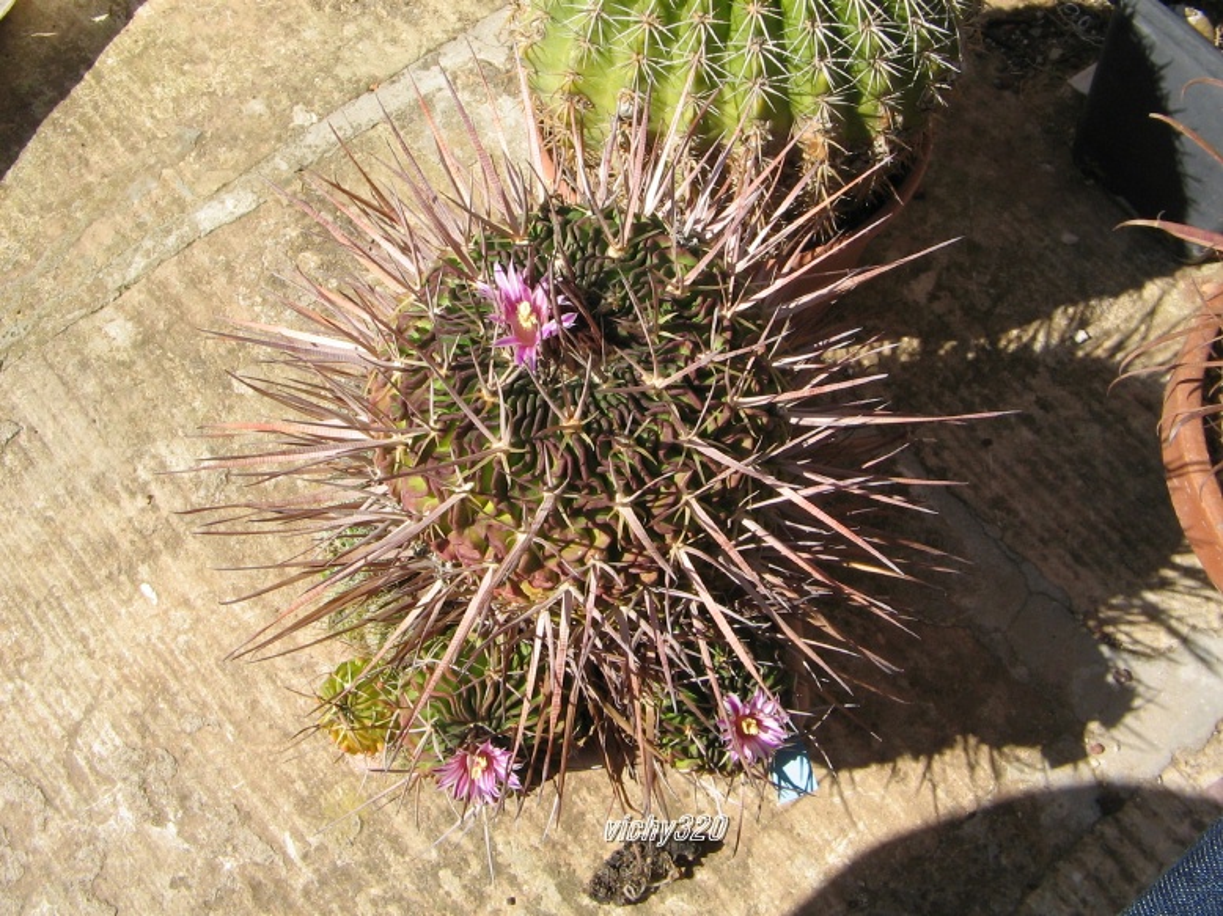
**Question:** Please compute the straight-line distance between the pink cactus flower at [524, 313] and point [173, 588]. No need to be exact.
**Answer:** Roughly 10 inches.

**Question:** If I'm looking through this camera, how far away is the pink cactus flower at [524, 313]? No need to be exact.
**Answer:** Roughly 16 inches.

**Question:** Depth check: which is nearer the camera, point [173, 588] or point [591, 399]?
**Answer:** Point [591, 399].

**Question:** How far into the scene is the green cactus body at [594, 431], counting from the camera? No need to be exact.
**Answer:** Roughly 16 inches.

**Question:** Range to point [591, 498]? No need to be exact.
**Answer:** Roughly 16 inches.

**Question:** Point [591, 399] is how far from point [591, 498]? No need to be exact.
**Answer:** Roughly 1 inch.

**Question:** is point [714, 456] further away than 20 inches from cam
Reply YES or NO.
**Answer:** NO.

